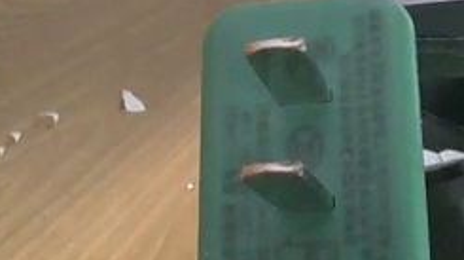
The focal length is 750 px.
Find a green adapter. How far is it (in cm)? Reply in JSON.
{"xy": [313, 251], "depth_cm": 8.2}
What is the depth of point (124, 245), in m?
0.376
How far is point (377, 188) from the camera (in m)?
0.083
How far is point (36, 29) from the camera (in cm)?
36.8
